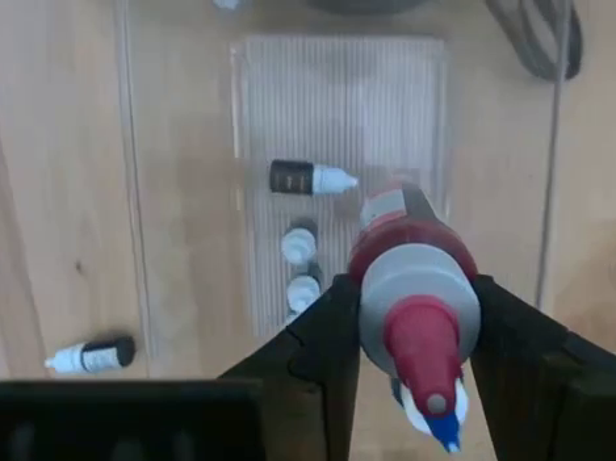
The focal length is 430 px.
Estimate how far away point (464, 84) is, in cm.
25.0
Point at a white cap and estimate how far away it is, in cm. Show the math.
Pixel: (298, 248)
Edge pixels: (298, 227), (298, 264)
Size in pixels = 264 - 227 = 37 px
True size ~ 2.0 cm
Depth = focal length * true size / size in pixels = 430 * 2.0 / 37 = 23.2 cm
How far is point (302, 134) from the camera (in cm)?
24.9
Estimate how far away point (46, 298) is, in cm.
25.7
